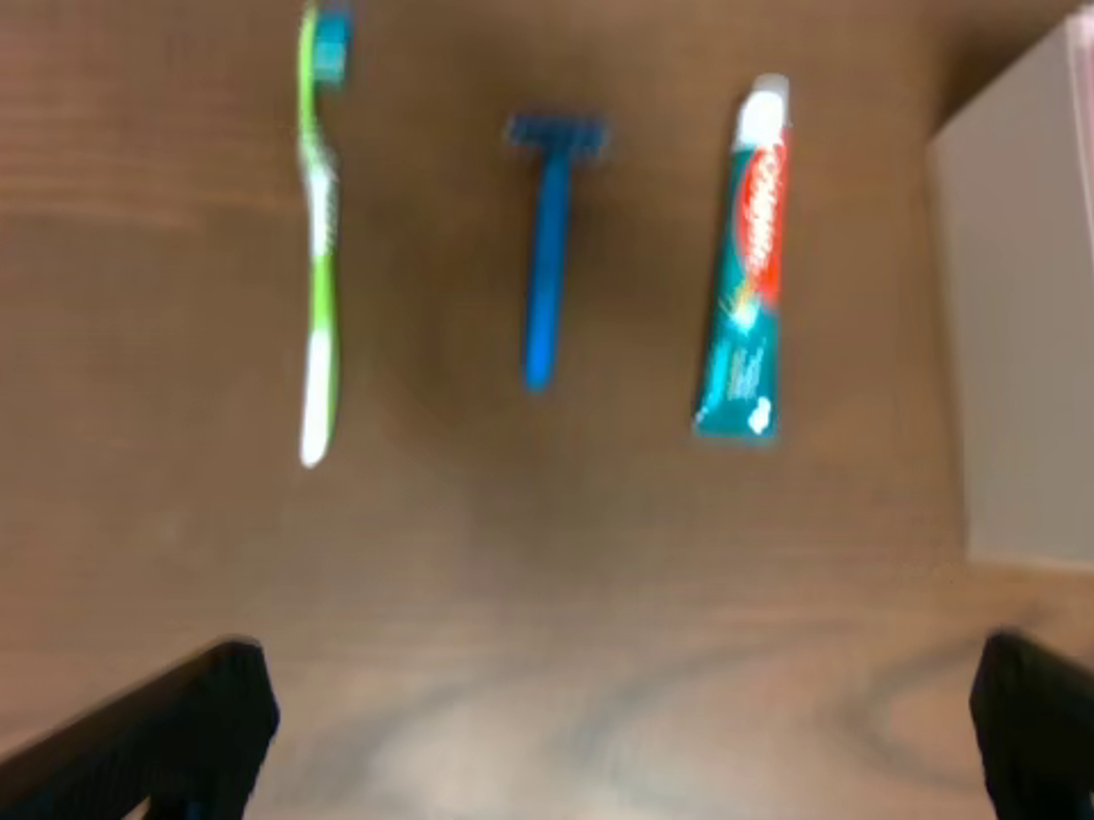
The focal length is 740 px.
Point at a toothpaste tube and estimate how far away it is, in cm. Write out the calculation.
Position in the image: (739, 388)
Edges: (735, 435), (748, 96)
Size in the image = √((748 - 735)² + (435 - 96)²) = 339 px
Physical size ≈ 14.4 cm
Distance = focal length × physical size / size in the image = 740 × 14.4 / 339 = 31.4 cm
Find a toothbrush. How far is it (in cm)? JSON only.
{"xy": [333, 33], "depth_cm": 30.6}
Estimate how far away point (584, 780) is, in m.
0.287
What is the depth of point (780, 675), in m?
0.301
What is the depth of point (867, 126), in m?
0.336
